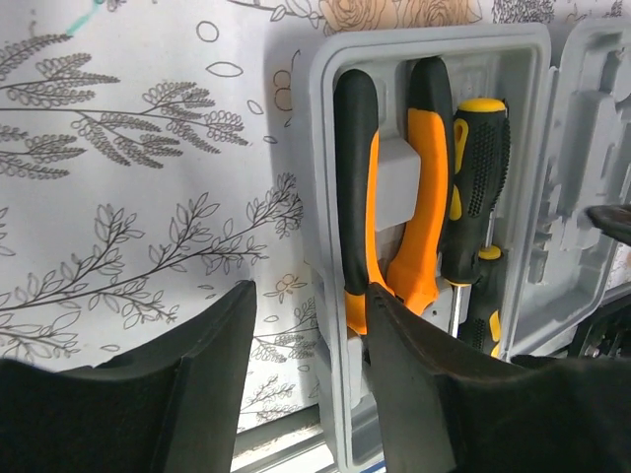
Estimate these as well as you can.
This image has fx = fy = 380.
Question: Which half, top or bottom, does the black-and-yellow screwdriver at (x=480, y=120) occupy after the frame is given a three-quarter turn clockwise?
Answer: top

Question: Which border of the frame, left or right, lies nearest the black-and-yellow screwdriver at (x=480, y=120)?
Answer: right

